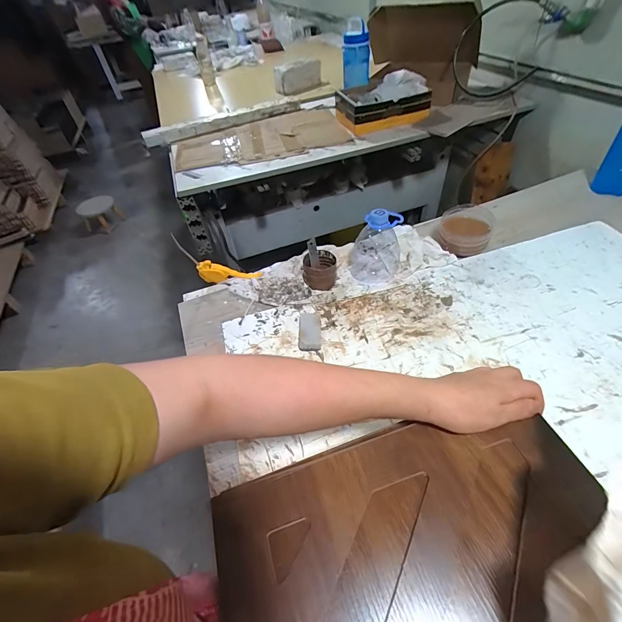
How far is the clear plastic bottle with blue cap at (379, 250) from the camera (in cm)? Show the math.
Edge pixels: (377, 208), (377, 283)
True span ≈ 14.4 cm
Span in pixels = 283 - 208 = 75 px
Focal length ≈ 330 px
Distance from the camera = focal length * true span / span in pixels = 330 * 14.4 / 75 = 63.4 cm
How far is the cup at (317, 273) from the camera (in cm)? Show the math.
Edge pixels: (319, 249), (319, 291)
True span ≈ 8.2 cm
Span in pixels = 291 - 249 = 42 px
Distance from the camera = focal length * true span / span in pixels = 330 * 8.2 / 42 = 64.4 cm
